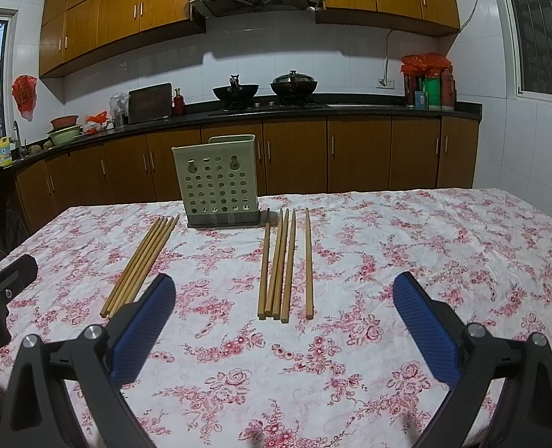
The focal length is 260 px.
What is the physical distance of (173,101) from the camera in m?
1.905

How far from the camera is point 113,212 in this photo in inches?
21.23

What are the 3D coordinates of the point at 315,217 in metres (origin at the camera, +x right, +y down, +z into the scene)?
(0.070, -0.010, 0.466)

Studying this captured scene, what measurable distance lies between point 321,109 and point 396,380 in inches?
60.60

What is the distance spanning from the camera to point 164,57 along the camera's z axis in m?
1.755

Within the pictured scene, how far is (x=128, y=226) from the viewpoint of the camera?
1.543 ft

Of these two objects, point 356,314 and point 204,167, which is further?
point 204,167

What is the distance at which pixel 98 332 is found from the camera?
6.7 centimetres

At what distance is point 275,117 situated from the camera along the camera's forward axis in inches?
57.41

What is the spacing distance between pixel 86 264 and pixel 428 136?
1.854 meters

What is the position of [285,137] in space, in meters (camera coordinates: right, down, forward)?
(0.053, -0.514, 1.511)

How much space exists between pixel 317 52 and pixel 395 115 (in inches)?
33.96

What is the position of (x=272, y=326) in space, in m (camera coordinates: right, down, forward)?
(-0.004, 0.102, 0.251)

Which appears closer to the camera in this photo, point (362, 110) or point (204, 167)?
point (204, 167)

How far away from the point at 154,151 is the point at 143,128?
0.569 ft

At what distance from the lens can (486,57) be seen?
1110 millimetres

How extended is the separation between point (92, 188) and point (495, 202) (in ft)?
7.486

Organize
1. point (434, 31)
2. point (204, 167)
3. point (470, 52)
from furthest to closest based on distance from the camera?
1. point (434, 31)
2. point (470, 52)
3. point (204, 167)

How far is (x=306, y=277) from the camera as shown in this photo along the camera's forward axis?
314 millimetres

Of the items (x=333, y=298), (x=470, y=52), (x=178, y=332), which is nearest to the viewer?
(x=178, y=332)

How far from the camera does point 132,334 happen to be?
77 millimetres

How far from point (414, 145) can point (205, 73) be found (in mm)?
1681
